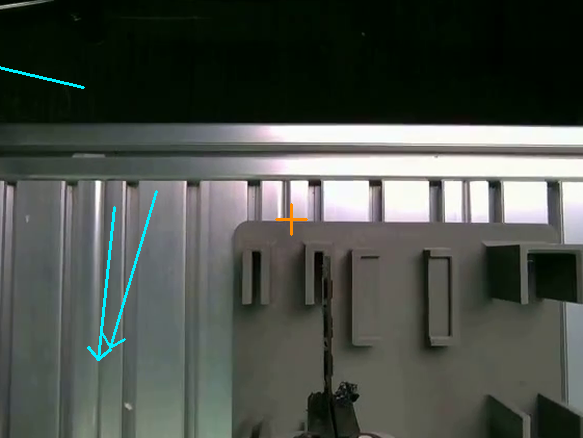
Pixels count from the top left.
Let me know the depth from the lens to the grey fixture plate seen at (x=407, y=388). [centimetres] 25.0 cm
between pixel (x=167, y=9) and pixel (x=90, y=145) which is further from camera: Pixel (x=167, y=9)
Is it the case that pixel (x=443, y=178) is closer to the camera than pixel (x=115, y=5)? Yes
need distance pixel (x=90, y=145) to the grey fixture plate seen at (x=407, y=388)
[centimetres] 25.4 cm
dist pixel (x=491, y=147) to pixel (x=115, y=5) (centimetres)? 108.9 cm
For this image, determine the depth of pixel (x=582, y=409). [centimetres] 25.4 cm
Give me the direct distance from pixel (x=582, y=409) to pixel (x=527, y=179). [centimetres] 15.4 cm
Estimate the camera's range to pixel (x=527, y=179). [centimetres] 26.9 cm
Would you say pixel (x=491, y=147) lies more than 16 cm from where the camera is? Yes
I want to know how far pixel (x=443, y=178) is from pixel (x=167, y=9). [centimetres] 101.7 cm
